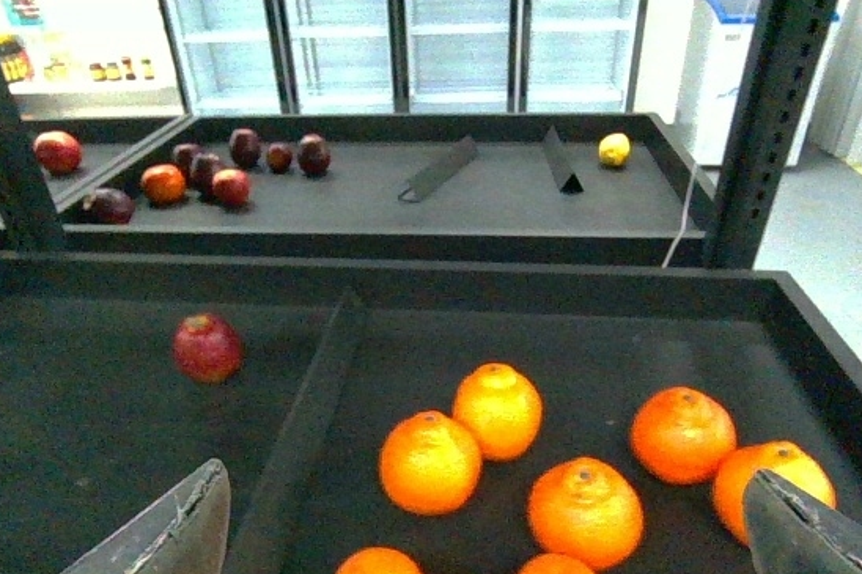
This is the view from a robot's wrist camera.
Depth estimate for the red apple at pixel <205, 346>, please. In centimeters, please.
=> 74.8
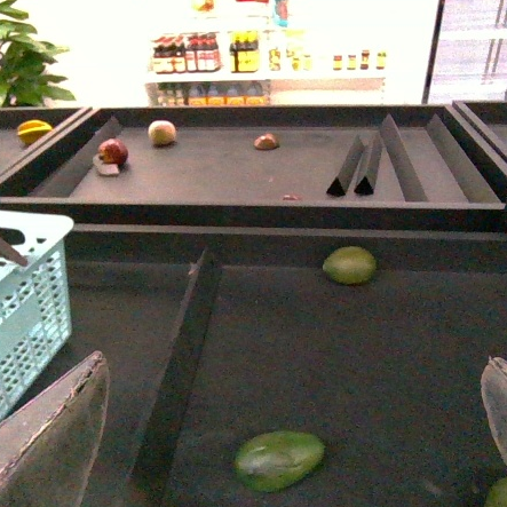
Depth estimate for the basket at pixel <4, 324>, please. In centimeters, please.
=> 50.4
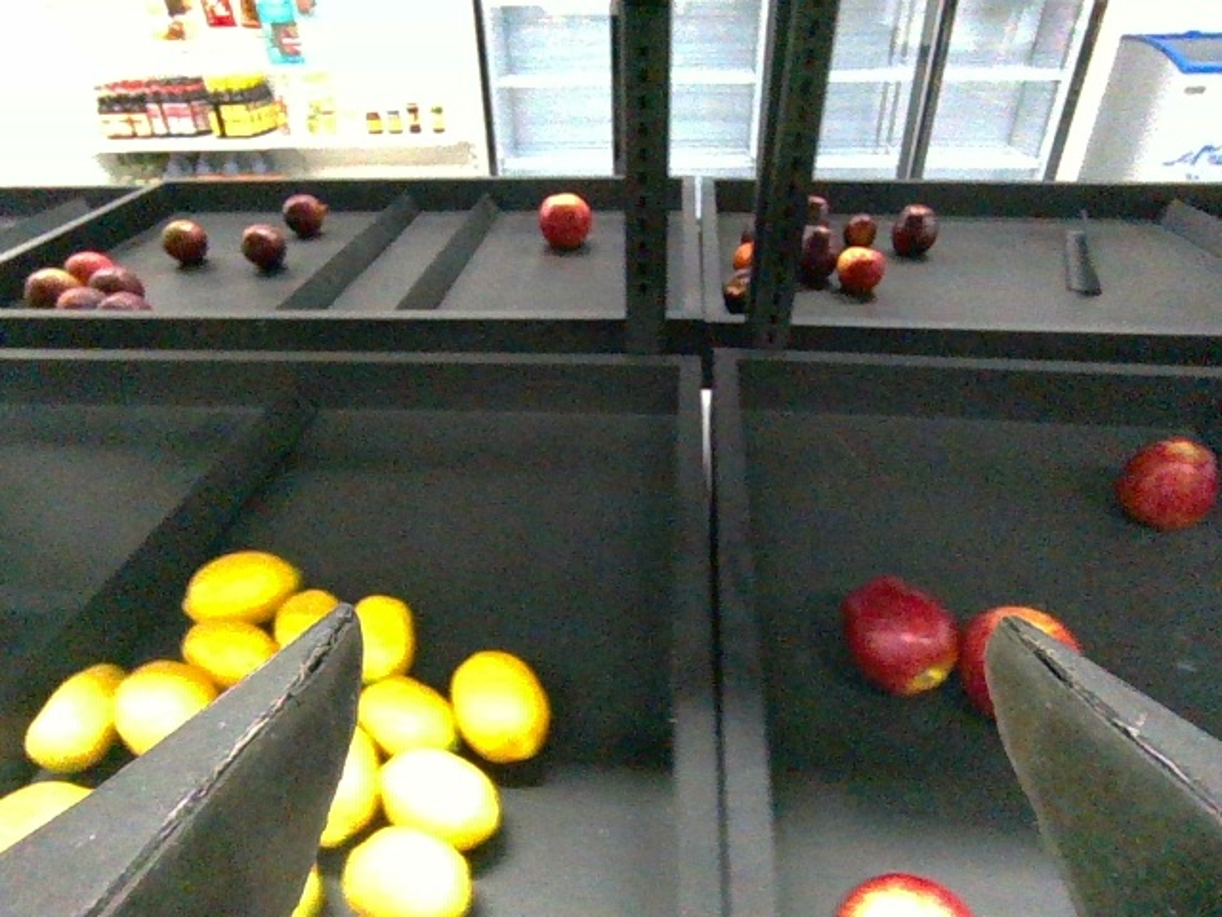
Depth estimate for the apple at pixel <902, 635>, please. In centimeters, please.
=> 54.5
